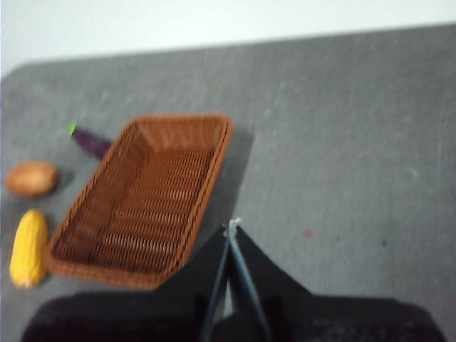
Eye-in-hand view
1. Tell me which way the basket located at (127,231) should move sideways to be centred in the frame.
right
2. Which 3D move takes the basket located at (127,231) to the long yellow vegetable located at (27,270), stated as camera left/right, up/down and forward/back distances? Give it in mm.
left 118, down 43 and back 37
